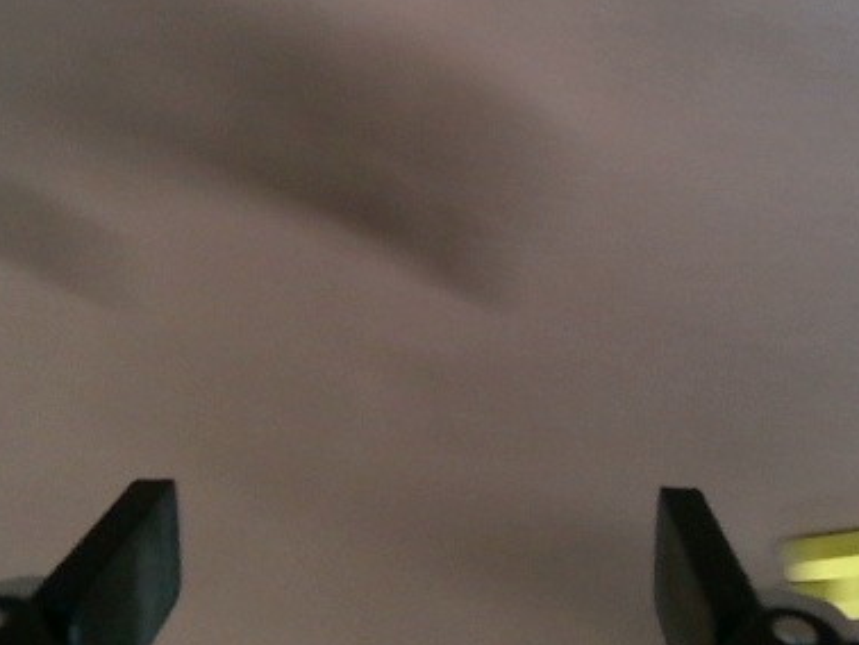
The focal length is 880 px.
Q: move needed by the fingertips to reach the yellow letter at (857,568), gripper frame
Answer in cm. Tell me briefly.
A: 11.9 cm right, 4.9 cm down and 8.0 cm forward, relative to the hand.
